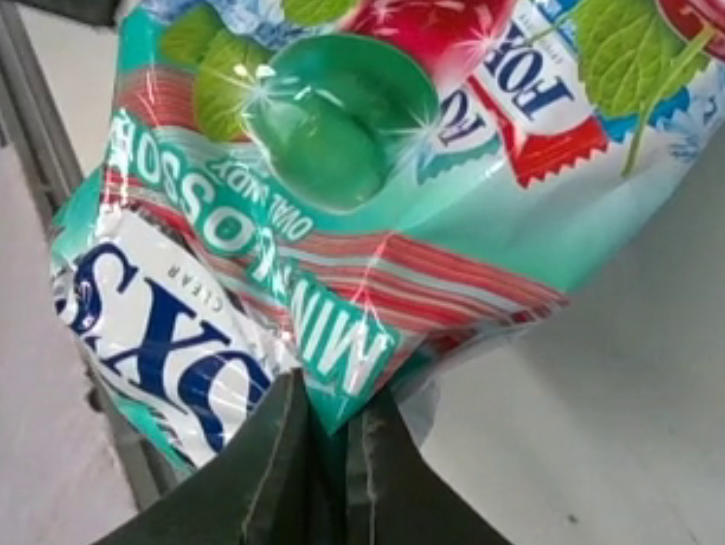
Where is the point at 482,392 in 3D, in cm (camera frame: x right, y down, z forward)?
(3.2, 3.2, 24.9)

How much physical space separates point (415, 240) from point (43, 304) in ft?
1.13

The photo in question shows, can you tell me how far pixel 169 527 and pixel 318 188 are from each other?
0.06m

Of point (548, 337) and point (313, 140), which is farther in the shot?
point (548, 337)

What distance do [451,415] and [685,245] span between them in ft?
0.27

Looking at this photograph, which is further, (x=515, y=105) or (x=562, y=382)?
(x=562, y=382)

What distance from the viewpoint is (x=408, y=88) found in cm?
13.4

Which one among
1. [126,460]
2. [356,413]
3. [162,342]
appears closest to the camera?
[356,413]

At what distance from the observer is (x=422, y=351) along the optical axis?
0.406 feet

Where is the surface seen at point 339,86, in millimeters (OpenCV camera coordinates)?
(-3, -27, 137)

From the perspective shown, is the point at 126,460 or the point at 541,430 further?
the point at 126,460

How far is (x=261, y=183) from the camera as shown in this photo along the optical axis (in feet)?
0.47

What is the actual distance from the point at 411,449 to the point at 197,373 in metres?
0.05

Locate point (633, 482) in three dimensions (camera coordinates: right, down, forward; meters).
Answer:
(0.063, 0.049, 0.215)

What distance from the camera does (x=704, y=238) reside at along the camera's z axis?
0.20m

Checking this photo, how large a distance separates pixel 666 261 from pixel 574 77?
0.10 m

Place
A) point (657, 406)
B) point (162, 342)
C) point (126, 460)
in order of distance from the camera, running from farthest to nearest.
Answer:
point (126, 460) → point (657, 406) → point (162, 342)

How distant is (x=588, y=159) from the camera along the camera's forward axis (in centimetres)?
12.4

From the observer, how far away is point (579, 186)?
0.12m

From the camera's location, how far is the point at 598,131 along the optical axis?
12.5 centimetres

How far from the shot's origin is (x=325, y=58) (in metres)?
0.14

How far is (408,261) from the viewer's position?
126mm

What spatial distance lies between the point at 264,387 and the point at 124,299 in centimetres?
3.2
